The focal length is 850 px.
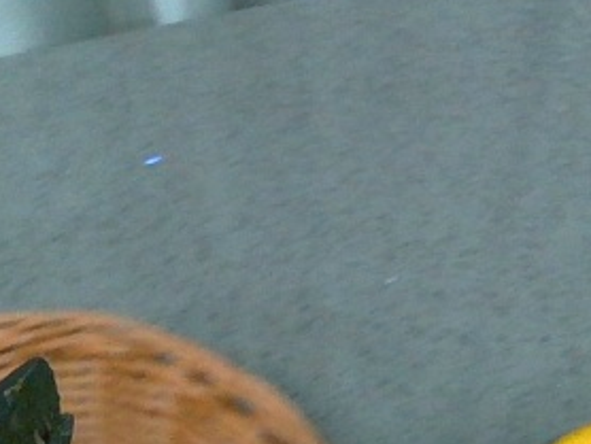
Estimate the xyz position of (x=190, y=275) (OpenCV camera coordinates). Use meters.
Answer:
(-0.043, 0.022, 0.356)

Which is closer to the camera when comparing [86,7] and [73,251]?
[73,251]

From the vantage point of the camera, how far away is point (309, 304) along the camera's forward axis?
34.4cm

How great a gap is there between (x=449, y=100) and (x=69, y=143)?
18.9 cm

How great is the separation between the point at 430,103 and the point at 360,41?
0.061m

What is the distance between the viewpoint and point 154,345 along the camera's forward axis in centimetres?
25.8

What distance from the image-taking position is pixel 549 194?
1.245ft

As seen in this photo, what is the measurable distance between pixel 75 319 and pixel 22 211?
0.453 ft

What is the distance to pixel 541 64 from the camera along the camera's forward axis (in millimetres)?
439

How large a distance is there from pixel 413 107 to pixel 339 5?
95mm

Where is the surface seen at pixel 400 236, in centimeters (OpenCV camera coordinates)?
(4.6, 0.6, 36.6)

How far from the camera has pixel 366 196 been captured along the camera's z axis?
382 millimetres

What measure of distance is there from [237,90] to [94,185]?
0.297 feet

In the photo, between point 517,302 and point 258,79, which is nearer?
point 517,302

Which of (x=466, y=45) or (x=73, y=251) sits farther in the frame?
(x=466, y=45)

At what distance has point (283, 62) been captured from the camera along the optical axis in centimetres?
45.0

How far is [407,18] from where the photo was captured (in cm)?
47.0

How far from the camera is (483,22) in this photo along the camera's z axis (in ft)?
1.521

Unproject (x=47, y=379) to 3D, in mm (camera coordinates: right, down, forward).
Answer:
(-27, 17, 94)

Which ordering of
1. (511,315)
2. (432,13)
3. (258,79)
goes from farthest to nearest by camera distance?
(432,13) → (258,79) → (511,315)

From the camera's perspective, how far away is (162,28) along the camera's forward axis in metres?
0.475

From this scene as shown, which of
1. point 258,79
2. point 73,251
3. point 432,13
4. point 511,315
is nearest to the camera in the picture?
point 511,315

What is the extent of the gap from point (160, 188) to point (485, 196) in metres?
0.148
